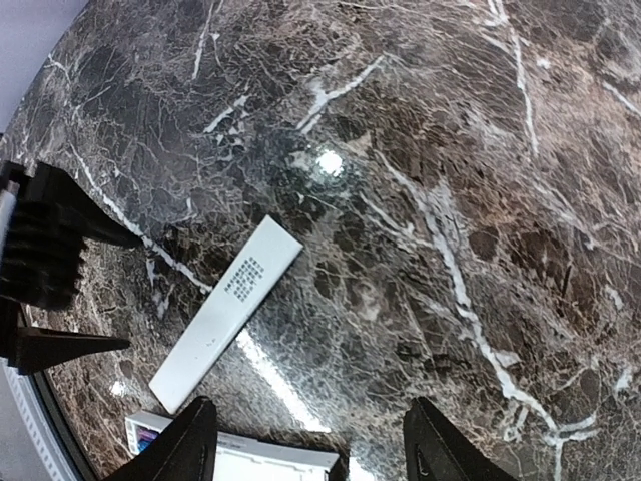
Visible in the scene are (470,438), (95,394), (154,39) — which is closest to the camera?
(470,438)

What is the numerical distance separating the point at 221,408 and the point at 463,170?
19.9 cm

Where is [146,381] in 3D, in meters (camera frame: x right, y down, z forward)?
(-0.121, 0.103, 0.219)

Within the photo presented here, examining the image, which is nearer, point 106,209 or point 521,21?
point 521,21

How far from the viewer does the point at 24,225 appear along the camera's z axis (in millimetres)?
130

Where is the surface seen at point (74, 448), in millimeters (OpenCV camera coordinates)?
(-241, 211, 248)

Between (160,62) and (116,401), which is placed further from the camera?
(160,62)

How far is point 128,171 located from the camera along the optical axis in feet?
0.819

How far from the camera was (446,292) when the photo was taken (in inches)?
6.32

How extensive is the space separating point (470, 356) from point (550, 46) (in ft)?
0.615

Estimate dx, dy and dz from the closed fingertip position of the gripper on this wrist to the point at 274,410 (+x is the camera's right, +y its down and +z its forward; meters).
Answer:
(-0.022, 0.047, 0.090)

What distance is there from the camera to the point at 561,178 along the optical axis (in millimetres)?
145

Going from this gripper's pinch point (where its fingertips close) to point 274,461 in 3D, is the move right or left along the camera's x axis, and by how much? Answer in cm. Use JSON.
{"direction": "left", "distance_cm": 2.0}

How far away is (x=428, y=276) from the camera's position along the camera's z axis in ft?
0.541

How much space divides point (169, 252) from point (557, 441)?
10.45 inches

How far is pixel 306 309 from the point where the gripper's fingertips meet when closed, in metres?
0.092

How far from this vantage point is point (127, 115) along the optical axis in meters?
0.261

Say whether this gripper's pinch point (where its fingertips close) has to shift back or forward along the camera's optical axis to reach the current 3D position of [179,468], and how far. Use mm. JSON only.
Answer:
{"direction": "back", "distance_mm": 29}

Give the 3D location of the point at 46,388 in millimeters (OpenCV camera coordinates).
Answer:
(-286, 159, 271)

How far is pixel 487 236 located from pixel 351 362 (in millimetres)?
95

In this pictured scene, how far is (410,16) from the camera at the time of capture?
7.21 inches

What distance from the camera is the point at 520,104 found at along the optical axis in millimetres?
156

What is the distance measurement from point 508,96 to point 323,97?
11.0 cm

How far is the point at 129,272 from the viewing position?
0.235m

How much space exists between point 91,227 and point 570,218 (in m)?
0.260

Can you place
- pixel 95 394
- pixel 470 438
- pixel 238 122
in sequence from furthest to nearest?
pixel 95 394 → pixel 238 122 → pixel 470 438
